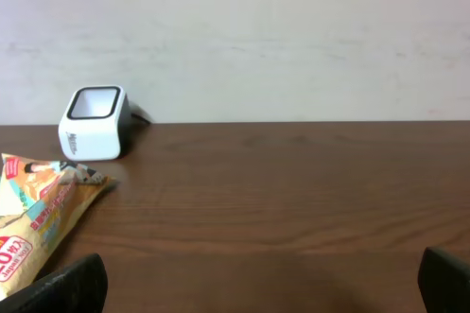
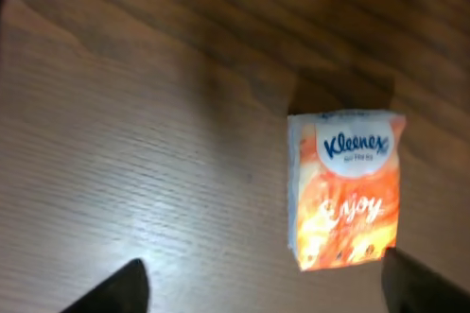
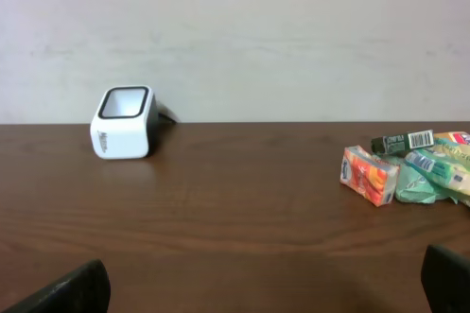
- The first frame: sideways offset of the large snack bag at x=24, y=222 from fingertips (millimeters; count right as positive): -217
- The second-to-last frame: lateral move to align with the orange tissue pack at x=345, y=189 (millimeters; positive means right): 39
